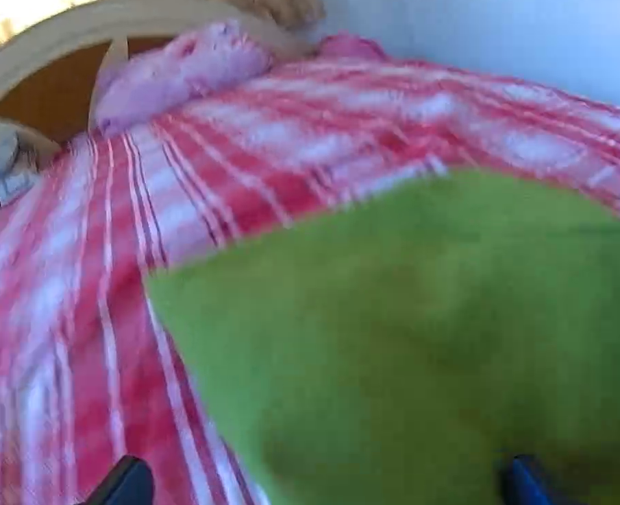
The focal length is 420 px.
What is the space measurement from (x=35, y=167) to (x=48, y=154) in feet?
0.397

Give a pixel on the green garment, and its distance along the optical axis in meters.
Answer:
(475, 365), 0.130 meters

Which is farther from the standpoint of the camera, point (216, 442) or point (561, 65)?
point (561, 65)

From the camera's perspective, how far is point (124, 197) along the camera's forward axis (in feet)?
1.842

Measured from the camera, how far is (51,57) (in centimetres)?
124.0

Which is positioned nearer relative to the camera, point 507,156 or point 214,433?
point 214,433

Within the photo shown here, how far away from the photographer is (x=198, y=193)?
47.2cm

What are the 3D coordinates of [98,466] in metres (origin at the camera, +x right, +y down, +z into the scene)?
(-0.118, 0.110, 0.186)

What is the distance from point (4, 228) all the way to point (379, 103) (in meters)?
0.817

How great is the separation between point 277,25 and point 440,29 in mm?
749

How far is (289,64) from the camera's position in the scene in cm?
125.6

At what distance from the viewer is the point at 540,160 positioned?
34.7 centimetres

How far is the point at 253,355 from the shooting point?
0.510 feet

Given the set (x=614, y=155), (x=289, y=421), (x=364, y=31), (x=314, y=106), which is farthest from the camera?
(x=364, y=31)

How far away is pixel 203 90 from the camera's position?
3.717ft

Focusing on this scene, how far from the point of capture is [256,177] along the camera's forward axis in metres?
0.451

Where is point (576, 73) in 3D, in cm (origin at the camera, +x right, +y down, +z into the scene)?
(92.6, -70.0, 119.6)

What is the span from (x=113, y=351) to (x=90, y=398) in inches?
1.59
